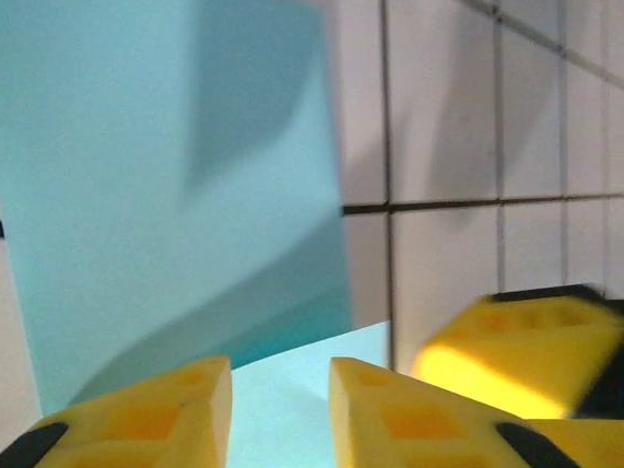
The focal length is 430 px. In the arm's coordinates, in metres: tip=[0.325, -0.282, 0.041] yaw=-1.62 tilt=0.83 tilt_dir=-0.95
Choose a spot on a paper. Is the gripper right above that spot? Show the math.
Paper: at (156, 108)
Spot straight below the gripper: (200, 346)
Offset right in the image ~ -0.014 m
Offset up in the image ~ 0.062 m
Image right, in the arm's axes = (cos(yaw), sin(yaw)) = (cos(-1.62), sin(-1.62)) = (-0.049, -0.999)
Image up, in the arm's axes = (-sin(yaw), cos(yaw)) = (0.999, -0.049)
Move = offset right * image right + offset up * image up = -0.014 * (-0.049, -0.999) + 0.062 * (0.999, -0.049) = (0.063, 0.011) m
Goal = tip + move = (0.325, -0.282) + (0.063, 0.011) = (0.388, -0.271) m
Length of the move = sqrt(0.063**2 + 0.011**2) = 0.064 m
Lined up (within 0.02 m)? 0.064 >= 0.02, so no
